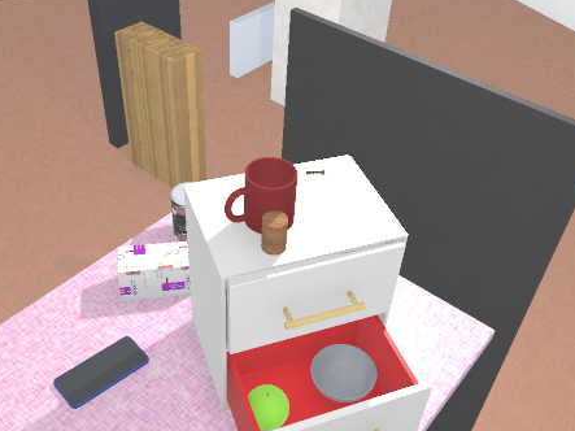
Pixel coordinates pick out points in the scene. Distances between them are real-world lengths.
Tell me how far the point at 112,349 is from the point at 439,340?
59.1cm

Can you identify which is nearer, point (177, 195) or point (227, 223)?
point (227, 223)

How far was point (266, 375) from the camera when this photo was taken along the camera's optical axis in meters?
1.110

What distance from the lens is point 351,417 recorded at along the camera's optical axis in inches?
35.75

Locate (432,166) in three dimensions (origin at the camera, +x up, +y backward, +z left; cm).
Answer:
(10.6, -141.1, -31.7)

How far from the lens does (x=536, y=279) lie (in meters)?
1.381

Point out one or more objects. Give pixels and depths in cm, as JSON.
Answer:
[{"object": "bowl", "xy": [343, 373], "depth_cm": 111.8}, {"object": "mug", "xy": [262, 196], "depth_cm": 87.8}, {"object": "cylinder", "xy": [274, 233], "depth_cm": 86.6}, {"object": "phone", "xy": [100, 371], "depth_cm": 109.9}]

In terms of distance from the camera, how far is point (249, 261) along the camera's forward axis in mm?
882

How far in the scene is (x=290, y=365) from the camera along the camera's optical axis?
1129 millimetres

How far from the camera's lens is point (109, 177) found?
9.368 feet

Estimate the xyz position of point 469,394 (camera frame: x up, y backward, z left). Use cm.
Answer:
(-47.4, -170.5, -48.2)

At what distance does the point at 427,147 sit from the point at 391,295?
0.496m

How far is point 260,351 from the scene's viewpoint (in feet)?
3.558

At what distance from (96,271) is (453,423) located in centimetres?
110.3

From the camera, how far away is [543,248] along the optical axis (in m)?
1.331

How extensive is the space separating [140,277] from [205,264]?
29.3 cm
